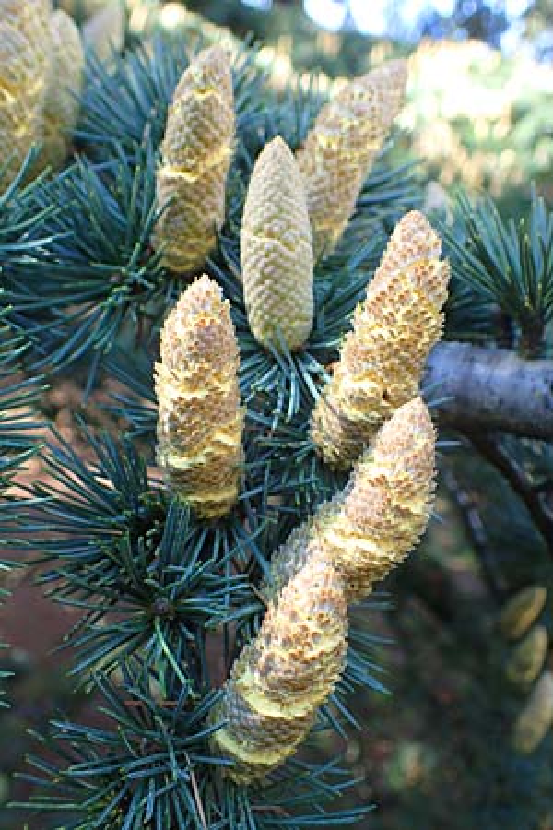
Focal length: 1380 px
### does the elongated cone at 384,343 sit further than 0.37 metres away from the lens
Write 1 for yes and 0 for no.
0

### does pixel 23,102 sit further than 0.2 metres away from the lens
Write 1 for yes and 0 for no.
1

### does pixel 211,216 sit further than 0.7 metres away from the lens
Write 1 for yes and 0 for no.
0

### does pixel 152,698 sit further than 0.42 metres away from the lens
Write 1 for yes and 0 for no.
0

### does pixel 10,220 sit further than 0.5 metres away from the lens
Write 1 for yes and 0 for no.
0

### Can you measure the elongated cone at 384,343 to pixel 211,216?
5.8 centimetres

